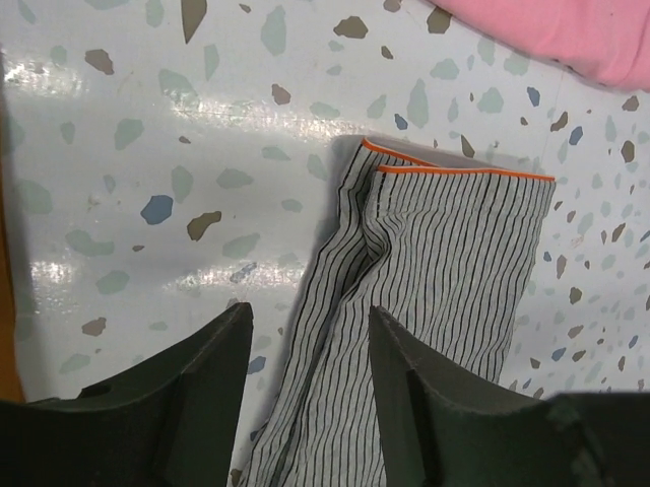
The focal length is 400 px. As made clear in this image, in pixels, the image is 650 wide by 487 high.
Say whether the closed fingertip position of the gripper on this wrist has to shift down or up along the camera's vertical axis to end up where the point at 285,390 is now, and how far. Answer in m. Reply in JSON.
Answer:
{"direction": "down", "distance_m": 0.063}

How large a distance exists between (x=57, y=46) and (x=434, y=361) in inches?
7.16

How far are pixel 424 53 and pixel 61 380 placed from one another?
0.26 metres

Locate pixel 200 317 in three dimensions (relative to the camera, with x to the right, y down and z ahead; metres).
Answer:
(-0.069, 0.037, 0.208)

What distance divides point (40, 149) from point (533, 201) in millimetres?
277

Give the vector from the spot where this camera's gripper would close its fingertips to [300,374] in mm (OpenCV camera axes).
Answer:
(-11, 55, 96)

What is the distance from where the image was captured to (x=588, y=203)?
0.32 metres

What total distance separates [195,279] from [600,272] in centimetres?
34.7

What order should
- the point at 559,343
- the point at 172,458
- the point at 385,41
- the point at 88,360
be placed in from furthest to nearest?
the point at 559,343 > the point at 385,41 > the point at 88,360 > the point at 172,458

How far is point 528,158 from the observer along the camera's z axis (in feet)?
0.92

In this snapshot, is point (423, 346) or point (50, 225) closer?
point (423, 346)

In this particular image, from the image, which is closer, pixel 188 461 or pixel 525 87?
pixel 188 461

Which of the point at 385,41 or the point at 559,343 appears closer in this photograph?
the point at 385,41

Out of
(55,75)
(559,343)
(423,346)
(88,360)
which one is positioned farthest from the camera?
(559,343)

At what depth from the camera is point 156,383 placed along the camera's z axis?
0.08m

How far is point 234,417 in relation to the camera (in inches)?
4.61

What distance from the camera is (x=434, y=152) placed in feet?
0.80

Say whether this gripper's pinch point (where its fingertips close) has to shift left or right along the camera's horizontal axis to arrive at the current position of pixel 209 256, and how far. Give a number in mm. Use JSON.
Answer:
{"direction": "left", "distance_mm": 54}

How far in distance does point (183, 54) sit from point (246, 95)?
0.03 metres

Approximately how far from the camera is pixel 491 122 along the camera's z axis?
0.844ft

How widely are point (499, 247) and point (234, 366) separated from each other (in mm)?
215

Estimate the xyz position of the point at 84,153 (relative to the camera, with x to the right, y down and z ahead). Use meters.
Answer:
(-0.106, -0.040, 0.168)

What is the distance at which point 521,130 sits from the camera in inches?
10.62

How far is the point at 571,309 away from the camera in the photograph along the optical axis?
349 millimetres

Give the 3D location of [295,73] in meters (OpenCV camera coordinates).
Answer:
(-0.018, -0.087, 0.197)

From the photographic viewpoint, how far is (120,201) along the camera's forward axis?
17.9cm

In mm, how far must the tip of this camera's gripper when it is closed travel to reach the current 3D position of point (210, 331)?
45
